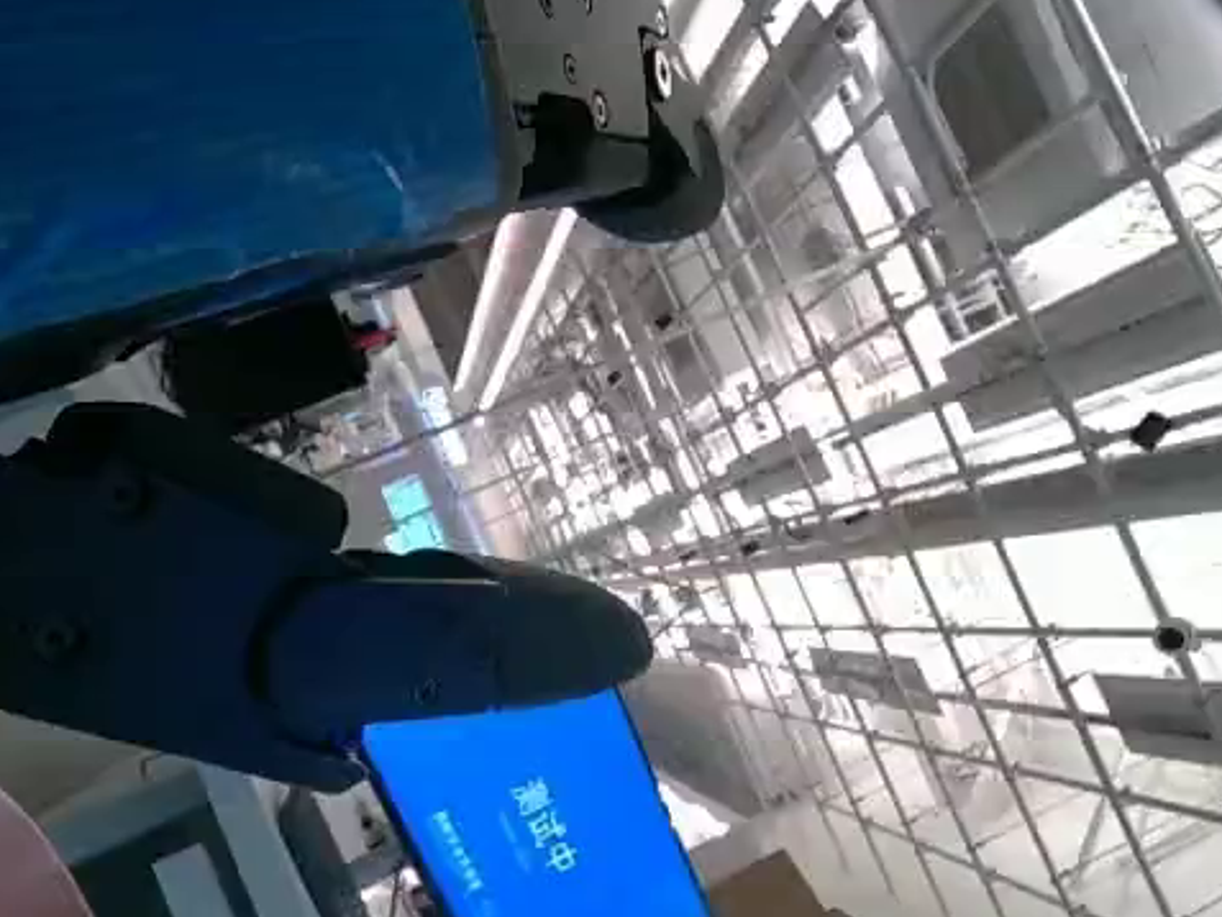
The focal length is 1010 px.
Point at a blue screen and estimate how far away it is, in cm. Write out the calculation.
Position in the image: (539, 864)
Edges: (425, 883), (657, 780)
Size in the image = √((657 − 425)² + (883 − 780)²) = 254 px
Actual size ≈ 30.1 cm
Distance = focal length × actual size / size in the image = 1010 × 30.1 / 254 = 119.7 cm
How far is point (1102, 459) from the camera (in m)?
3.283
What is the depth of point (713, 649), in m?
6.443
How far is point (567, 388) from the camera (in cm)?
627.0
